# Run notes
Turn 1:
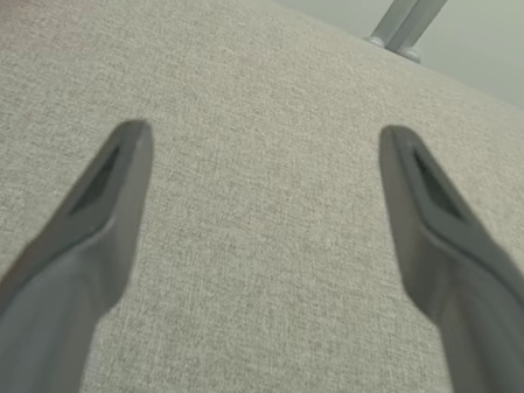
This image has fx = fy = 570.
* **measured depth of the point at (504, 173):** 38.7 centimeters
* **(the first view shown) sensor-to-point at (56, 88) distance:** 25.4 centimeters
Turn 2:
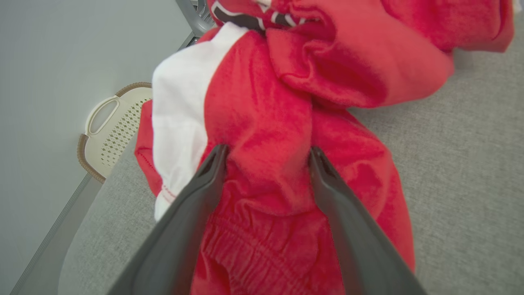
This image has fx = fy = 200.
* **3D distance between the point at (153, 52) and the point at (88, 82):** 17.6 centimeters
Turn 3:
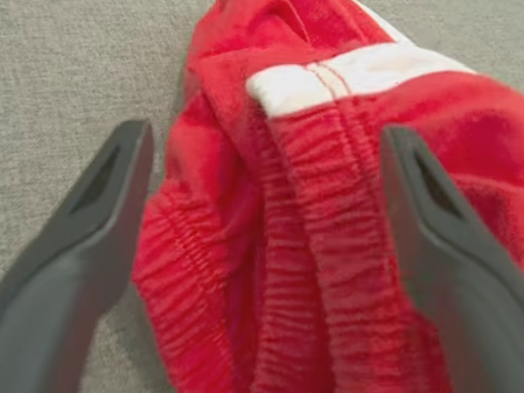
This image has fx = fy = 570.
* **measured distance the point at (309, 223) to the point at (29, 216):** 7.7 centimeters
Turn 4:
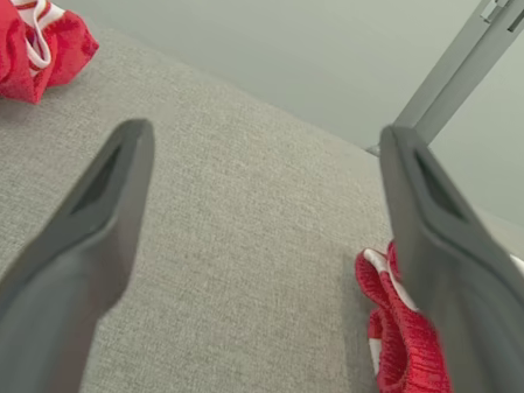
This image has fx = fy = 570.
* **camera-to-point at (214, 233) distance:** 30.2 centimeters
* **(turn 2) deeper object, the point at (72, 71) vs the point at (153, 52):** the point at (153, 52)
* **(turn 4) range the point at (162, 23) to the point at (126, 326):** 46.3 centimeters
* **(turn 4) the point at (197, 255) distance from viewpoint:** 28.5 centimeters
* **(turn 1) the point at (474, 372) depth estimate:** 7.5 centimeters
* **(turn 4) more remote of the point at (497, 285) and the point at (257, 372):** the point at (257, 372)
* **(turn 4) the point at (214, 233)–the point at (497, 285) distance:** 22.9 centimeters
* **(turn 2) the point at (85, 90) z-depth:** 43.0 centimeters
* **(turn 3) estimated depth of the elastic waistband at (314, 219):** 12.3 centimeters
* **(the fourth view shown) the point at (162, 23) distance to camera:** 62.7 centimeters
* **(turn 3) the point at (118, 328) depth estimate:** 15.0 centimeters
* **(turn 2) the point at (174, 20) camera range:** 55.0 centimeters
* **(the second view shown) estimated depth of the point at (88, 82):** 43.0 centimeters
